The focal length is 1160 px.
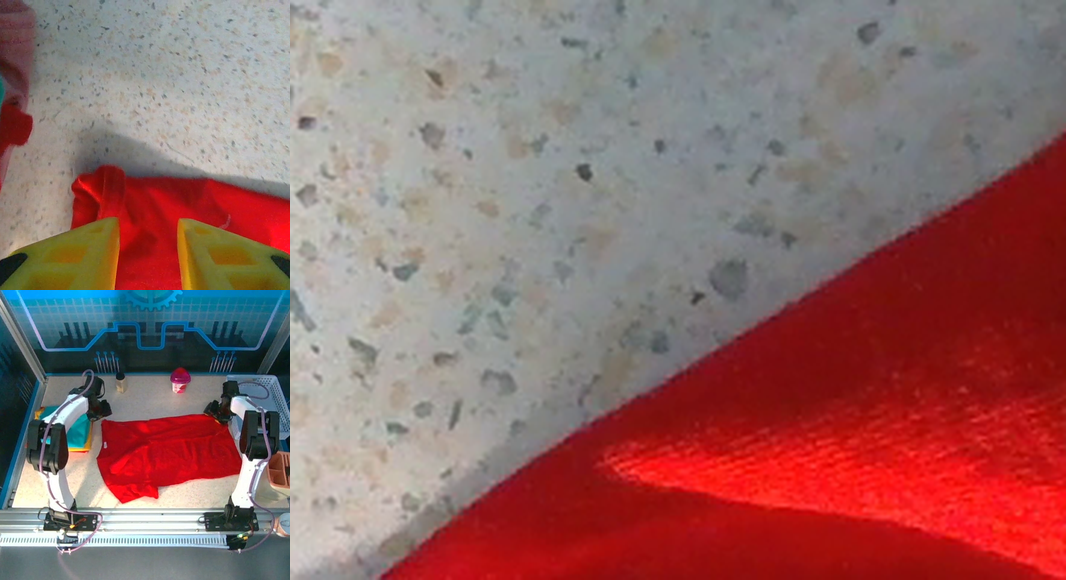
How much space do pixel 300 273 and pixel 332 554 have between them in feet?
0.100

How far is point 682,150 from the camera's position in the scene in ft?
0.318

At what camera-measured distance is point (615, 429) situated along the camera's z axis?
0.329 feet

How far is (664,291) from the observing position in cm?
10.1

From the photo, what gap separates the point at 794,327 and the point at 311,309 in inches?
2.08

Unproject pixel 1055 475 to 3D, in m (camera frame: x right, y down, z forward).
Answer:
(0.027, 0.013, 0.081)

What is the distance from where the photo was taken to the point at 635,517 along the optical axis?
0.100 m

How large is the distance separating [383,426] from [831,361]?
0.168 feet

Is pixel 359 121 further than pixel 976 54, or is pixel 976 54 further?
pixel 359 121

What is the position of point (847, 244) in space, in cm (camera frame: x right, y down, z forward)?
(1.4, -0.4, 9.3)

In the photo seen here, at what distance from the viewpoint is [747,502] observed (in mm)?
96

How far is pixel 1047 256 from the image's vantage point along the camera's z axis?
0.081 metres

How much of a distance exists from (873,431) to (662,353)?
0.023 m

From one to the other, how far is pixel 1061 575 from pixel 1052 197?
0.029 metres

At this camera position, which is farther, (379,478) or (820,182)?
(379,478)

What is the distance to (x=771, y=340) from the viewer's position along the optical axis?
92 mm

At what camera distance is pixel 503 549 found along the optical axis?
0.349 feet

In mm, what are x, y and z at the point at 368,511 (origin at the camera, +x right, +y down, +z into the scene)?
(-32, 23, 121)

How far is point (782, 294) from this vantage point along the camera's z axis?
96 mm

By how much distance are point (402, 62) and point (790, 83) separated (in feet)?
0.124
